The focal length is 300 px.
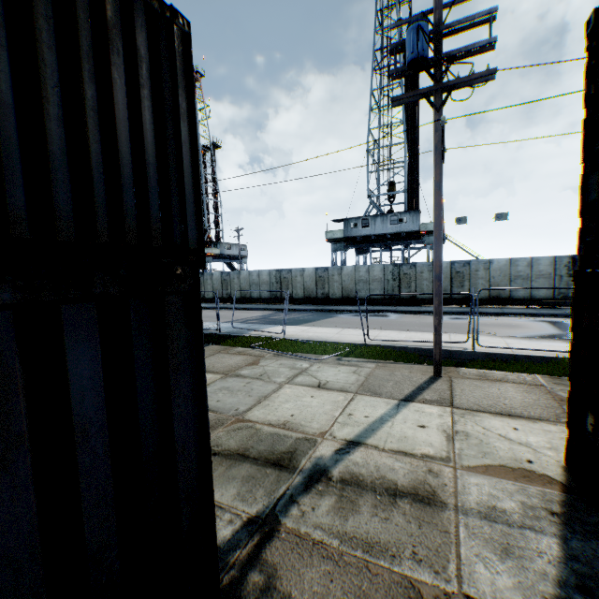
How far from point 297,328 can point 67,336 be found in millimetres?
14633

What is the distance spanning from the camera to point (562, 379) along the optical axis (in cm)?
754

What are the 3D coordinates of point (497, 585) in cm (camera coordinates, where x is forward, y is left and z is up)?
(274, -181, -262)

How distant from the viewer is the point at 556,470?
4.23 m

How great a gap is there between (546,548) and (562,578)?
0.31m

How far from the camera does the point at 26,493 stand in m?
1.16

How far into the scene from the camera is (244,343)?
12.9m

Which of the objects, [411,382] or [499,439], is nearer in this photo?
[499,439]

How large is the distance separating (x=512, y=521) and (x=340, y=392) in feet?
13.5

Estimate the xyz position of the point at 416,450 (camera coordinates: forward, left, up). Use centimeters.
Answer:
(482, -188, -243)

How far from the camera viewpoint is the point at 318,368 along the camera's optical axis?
361 inches

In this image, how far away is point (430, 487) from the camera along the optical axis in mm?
4004

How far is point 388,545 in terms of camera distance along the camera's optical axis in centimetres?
318

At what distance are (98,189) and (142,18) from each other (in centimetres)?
200

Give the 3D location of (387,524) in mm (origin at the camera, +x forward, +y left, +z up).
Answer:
(3441, -1006, -2586)

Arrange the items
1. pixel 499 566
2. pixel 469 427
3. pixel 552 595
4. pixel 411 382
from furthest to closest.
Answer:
pixel 411 382
pixel 469 427
pixel 499 566
pixel 552 595

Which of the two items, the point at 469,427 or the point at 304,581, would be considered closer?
the point at 304,581

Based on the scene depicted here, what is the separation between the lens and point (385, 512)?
11.9 feet

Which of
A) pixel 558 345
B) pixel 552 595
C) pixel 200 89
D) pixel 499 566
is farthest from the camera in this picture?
pixel 200 89

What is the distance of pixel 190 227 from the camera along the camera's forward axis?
3695 mm

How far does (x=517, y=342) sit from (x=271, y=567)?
12.0 meters

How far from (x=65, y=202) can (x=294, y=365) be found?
7802 mm

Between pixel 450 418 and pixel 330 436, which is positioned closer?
pixel 330 436
